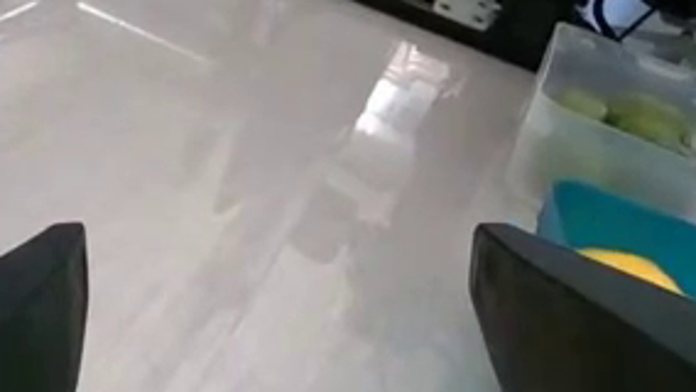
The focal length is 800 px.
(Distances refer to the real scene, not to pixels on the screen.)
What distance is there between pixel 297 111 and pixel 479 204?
0.409 ft

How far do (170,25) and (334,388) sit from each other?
32.5 centimetres

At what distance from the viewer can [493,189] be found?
20.36 inches

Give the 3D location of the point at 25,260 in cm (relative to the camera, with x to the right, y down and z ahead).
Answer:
(-3.8, 0.8, 8.9)

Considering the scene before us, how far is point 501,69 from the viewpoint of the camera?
0.71 m

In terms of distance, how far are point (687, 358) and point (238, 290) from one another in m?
0.29

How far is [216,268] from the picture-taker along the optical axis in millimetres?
358

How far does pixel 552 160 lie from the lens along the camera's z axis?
50.5cm

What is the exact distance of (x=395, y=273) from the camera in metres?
0.41

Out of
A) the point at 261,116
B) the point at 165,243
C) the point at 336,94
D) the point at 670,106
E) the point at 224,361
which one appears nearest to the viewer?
the point at 224,361

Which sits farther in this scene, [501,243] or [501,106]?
[501,106]

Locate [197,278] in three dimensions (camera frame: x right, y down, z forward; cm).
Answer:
(-6.7, 3.6, 34.8)

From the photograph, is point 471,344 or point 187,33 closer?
point 471,344

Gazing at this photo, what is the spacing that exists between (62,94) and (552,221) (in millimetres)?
265

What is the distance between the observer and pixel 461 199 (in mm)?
491

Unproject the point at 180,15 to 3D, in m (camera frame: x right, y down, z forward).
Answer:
(-0.126, -0.135, 0.575)

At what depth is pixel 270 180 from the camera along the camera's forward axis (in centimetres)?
43.4

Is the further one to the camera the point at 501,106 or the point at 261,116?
the point at 501,106

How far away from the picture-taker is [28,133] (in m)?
0.39

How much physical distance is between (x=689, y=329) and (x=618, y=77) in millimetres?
587

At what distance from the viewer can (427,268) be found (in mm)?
419

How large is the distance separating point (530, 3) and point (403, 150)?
10.49 inches

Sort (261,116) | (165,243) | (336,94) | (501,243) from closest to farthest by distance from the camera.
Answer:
(501,243)
(165,243)
(261,116)
(336,94)
